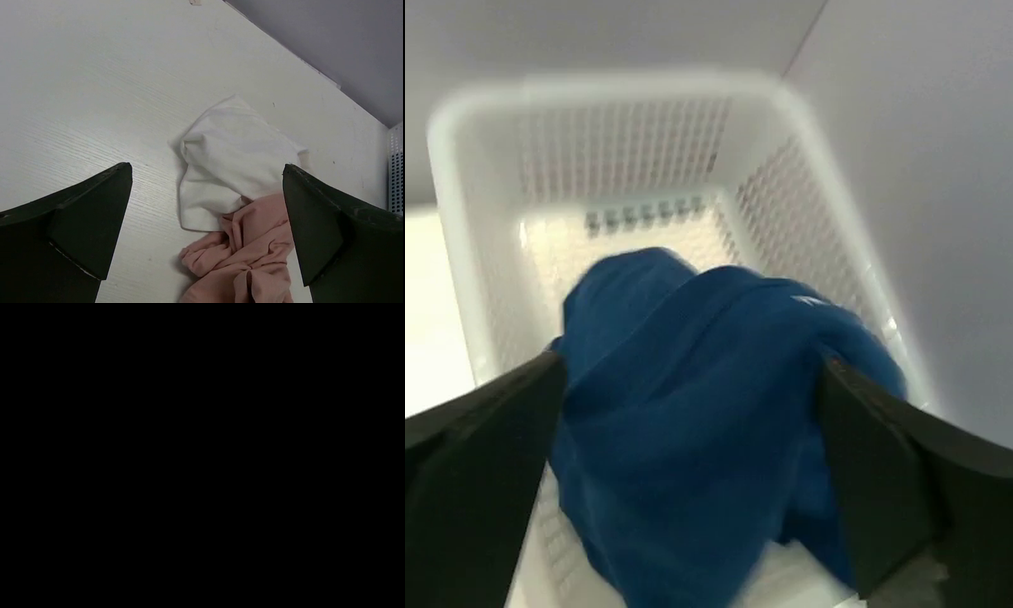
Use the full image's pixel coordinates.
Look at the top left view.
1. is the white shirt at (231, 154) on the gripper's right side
yep
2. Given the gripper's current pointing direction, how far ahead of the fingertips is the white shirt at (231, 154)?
14.9 centimetres
